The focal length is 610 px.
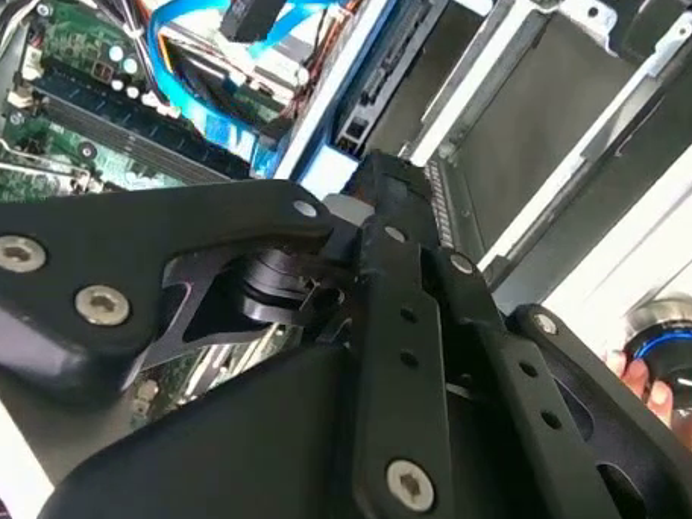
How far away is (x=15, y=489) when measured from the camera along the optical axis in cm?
6.5

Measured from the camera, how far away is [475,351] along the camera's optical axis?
10.1cm

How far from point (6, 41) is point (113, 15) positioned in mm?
101

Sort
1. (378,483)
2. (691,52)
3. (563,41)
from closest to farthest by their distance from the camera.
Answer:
(378,483) → (691,52) → (563,41)

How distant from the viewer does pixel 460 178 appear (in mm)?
338

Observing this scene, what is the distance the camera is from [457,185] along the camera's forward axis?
0.333 meters

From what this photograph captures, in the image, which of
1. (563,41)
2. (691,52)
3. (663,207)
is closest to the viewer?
(691,52)

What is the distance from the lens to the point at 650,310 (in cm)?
43.7

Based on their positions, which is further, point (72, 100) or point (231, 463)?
point (72, 100)

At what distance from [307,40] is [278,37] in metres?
0.068

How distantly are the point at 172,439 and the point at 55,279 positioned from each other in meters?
0.024

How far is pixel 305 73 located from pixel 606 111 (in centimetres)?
14.8

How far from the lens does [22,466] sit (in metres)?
0.064

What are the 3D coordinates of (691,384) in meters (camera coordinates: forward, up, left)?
(0.414, -0.086, -0.237)

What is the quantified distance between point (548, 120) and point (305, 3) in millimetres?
118

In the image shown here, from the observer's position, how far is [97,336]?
68mm

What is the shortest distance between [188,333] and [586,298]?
394mm

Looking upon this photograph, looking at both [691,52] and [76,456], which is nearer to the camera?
[76,456]

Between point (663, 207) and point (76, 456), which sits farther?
point (663, 207)

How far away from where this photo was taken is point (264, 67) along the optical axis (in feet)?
1.118

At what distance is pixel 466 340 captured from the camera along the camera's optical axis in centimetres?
10.5

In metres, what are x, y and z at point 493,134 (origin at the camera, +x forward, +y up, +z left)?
(0.321, 0.068, -0.080)

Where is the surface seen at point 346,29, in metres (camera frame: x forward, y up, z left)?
(0.227, 0.089, 0.000)
